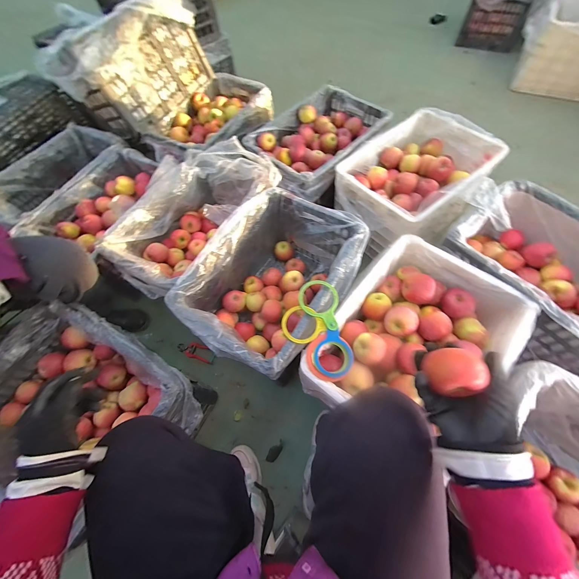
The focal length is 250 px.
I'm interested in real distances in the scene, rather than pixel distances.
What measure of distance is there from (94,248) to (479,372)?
0.953 metres

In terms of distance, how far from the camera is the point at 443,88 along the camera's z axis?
1.541 meters

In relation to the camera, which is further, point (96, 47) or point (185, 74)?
point (185, 74)

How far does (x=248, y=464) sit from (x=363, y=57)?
2472 millimetres

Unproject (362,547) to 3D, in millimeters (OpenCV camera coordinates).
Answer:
(99, 352, 341)

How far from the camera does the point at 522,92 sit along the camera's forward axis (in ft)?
4.339

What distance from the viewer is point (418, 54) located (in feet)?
5.511

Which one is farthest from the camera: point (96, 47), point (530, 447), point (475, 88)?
point (475, 88)

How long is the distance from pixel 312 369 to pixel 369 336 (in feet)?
0.525

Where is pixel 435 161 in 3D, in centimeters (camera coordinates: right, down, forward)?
(49.3, -43.2, 84.3)

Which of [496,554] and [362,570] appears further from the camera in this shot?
[362,570]

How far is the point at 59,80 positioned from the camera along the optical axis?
869 mm

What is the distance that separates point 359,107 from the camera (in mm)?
985

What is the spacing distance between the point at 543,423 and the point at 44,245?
132.8 centimetres

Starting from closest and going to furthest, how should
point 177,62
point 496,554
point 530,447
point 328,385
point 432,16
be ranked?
point 496,554, point 328,385, point 530,447, point 177,62, point 432,16

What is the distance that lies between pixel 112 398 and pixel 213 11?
1802 millimetres

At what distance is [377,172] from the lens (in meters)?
0.847

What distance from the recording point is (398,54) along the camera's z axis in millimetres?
1729

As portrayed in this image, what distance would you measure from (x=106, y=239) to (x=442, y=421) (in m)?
0.921

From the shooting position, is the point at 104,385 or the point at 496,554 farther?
the point at 104,385

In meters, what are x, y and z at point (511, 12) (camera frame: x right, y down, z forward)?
(1.214, -1.517, 1.365)

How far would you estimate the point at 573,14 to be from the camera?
47.59 inches

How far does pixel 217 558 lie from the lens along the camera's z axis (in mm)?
403
